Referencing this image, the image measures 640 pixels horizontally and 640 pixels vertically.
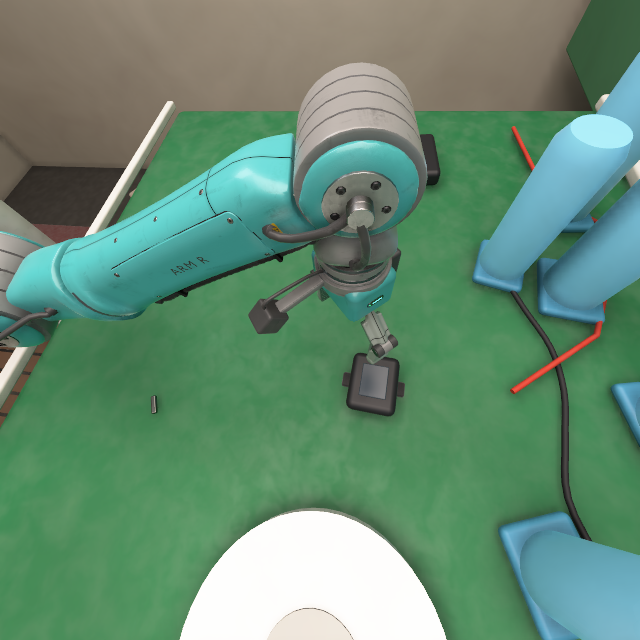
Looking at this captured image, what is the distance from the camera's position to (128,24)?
1.256m

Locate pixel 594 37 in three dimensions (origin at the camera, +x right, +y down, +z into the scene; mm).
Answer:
(835, -859, 919)

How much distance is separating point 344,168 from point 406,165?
0.031m

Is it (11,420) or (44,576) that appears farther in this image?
(11,420)

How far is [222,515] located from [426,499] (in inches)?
10.39

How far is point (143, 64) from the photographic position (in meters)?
1.382

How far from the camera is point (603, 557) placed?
25.2 cm

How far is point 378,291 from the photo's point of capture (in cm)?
26.8

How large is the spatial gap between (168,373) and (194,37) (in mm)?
1515

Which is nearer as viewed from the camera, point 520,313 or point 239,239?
point 239,239

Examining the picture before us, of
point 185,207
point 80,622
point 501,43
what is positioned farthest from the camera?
point 501,43

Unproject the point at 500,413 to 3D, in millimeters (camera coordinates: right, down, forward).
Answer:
(253, 131, 423)

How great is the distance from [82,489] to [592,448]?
2.267 feet

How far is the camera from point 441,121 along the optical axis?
0.721 meters

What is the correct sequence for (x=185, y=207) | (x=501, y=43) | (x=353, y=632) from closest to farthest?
1. (x=185, y=207)
2. (x=353, y=632)
3. (x=501, y=43)

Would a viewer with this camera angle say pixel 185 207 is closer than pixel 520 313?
Yes

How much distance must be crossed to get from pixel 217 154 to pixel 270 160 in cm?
66.3

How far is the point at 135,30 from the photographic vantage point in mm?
1271

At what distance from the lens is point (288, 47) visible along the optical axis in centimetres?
125.2

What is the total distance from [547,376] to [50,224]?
2.388 meters

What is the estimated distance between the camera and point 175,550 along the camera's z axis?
1.248ft

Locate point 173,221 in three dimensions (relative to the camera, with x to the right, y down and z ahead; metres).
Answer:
(-0.101, -0.068, 0.209)

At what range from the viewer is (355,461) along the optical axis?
0.410m
